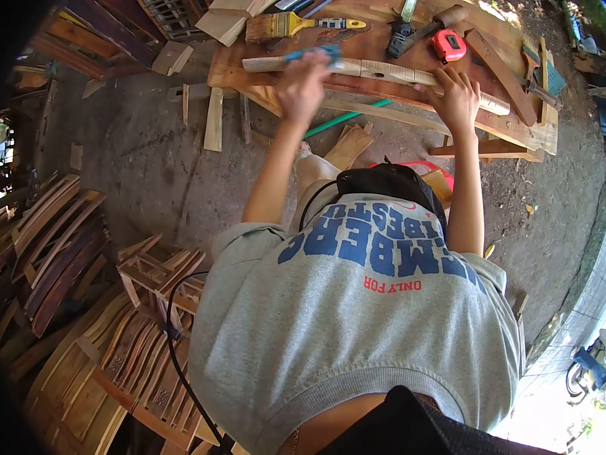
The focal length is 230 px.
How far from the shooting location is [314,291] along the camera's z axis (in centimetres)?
19.1

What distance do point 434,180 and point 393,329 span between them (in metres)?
0.689

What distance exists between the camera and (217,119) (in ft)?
4.083

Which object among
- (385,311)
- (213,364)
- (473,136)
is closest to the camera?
(213,364)

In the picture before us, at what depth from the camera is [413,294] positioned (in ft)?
0.632

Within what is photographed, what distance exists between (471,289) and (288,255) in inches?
7.65

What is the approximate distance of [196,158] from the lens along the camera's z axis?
1.367m

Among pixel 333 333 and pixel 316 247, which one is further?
pixel 316 247

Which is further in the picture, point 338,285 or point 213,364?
point 338,285

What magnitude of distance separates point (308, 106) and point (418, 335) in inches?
14.14

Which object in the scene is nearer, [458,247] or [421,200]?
[458,247]

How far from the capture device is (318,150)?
1.242 meters

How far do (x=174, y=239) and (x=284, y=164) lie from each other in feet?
4.956

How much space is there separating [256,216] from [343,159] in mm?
963

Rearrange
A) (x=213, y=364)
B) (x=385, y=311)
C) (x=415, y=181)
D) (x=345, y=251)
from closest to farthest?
1. (x=213, y=364)
2. (x=385, y=311)
3. (x=345, y=251)
4. (x=415, y=181)

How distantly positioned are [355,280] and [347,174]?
25.3cm

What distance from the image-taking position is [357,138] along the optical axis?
45.77 inches

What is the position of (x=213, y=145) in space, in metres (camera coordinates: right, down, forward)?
(-0.566, -0.503, 1.307)

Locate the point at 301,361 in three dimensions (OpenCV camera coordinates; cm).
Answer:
(-0.4, 10.5, 16.1)

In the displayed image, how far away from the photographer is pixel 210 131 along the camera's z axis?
127.0cm

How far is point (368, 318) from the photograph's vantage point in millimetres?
189

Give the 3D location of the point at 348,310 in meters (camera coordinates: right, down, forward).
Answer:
(0.037, 0.071, 0.186)

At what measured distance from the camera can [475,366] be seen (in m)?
0.141
